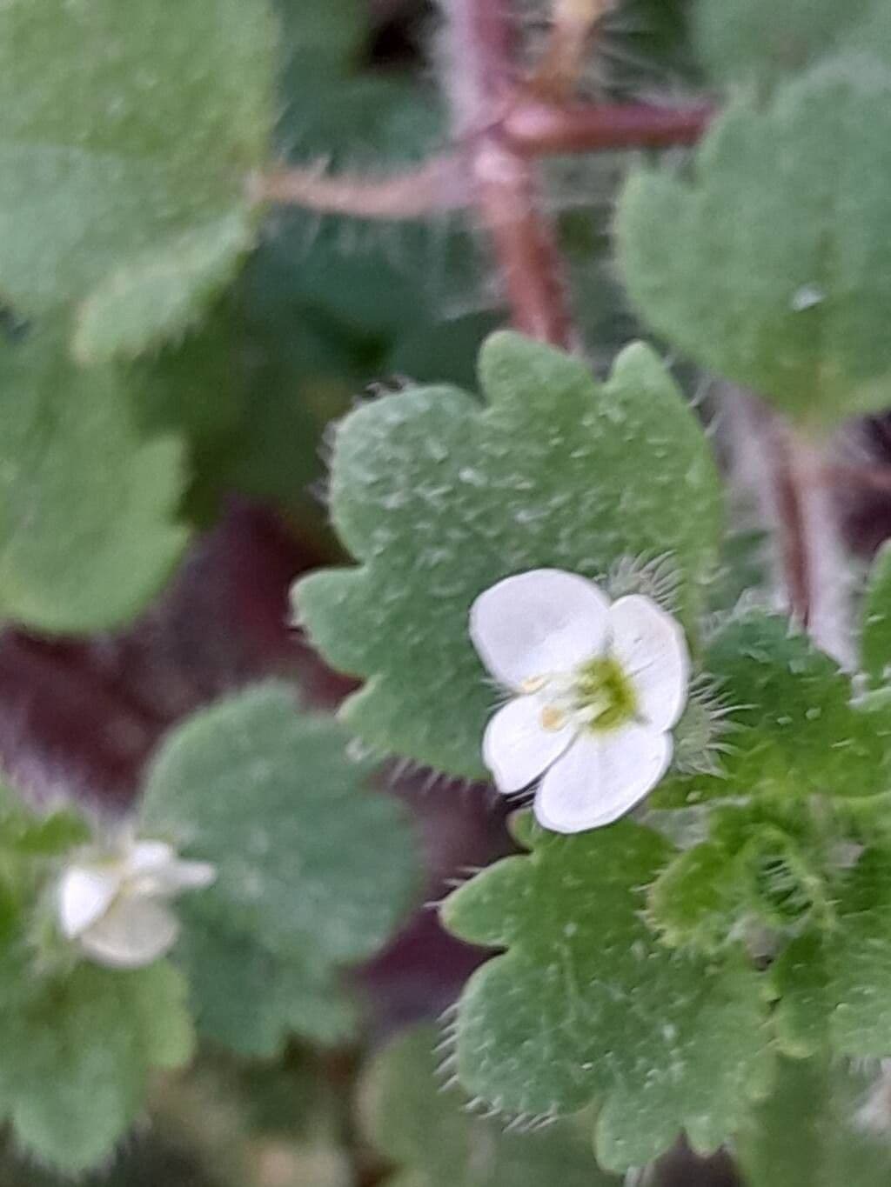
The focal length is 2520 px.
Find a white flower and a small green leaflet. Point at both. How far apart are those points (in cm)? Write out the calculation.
White flower: at (579, 695), depth ≈ 7.6 cm
Small green leaflet: at (494, 525), depth ≈ 8.2 cm
Difference in the image plane ≈ 0.6 cm
Depth difference = 8.2 − 7.6 = 0.6 cm
Total distance = √(difference in the image plane² + depth difference²) = √(0.6² + 0.6²) = 0.8 cm
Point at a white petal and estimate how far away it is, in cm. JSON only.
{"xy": [539, 624], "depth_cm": 7.6}
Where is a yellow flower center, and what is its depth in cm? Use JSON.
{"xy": [604, 695], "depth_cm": 7.6}
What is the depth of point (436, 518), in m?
0.082
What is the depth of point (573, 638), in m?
0.076
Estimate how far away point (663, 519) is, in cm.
8.1
